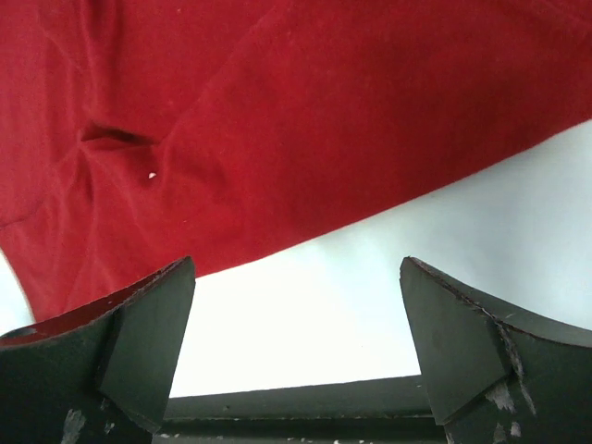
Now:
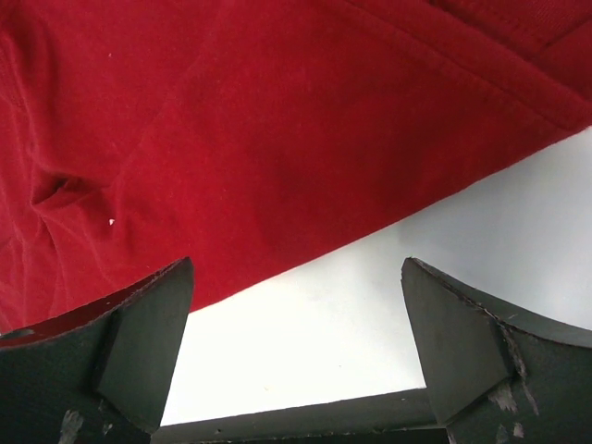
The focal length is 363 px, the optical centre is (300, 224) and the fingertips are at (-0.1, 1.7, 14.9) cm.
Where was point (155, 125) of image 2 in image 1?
[216, 80]
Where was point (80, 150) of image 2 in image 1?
[136, 106]
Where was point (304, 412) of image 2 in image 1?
[318, 391]
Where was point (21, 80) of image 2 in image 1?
[88, 35]
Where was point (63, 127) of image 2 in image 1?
[122, 83]
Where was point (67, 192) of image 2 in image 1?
[116, 147]
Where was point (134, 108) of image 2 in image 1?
[197, 64]
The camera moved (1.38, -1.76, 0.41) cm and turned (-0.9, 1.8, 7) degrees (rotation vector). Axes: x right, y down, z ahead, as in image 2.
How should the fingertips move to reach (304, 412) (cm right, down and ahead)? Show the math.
In image 1: (318, 391)
Lens distortion: small
Without the rotation = (318, 391) rotated by (0.9, -1.8, -7) degrees = (326, 381)
Parallax in y = 381 − 412 = -31 px
Pixels from centre = 381 − 224 = 157 px
Depth = (focal length × move down − pixels from centre × move ahead) ÷ parallax = (363 × (-1.76) − 157 × 0.41) ÷ (-31) = (-638.88 − 64.37) ÷ (-31) = -703.25 ÷ (-31) = 22.7 cm
Right of the camera ≈ 0.3 cm
Down from the camera ≈ 11.9 cm
From the fingertips = (right, down, depth) − fingertips = (0.3, 11.9, 22.7) − (-0.1, 1.7, 14.9) = (0.4, 10.2, 7.8) cm
Would closing now pinch that exact spot? no
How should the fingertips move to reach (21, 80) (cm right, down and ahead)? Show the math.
In image 1: (88, 35)
Lens distortion: small
Without the rotation = (88, 35) rotated by (0.9, -1.8, -7) degrees = (48, 53)
Parallax in x = 48 − 21 = 27 px
Pixels from centre = 48 − 300 = -252 px
Depth = (focal length × move right − pixels from centre × move ahead) ÷ parallax = (363 × 1.38 − (-252) × 0.41) ÷ 27 = (500.94 − (-103.32)) ÷ 27 = 604.26 ÷ 27 = 22.4 cm
Right of the camera ≈ -17.4 cm
Down from the camera ≈ -9.0 cm
From the fingertips = (right, down, depth) − fingertips = (-17.4, -9.0, 22.4) − (-0.1, 1.7, 14.9) = (-17.3, -10.7, 7.5) cm
Would closing now pinch that exact spot? no
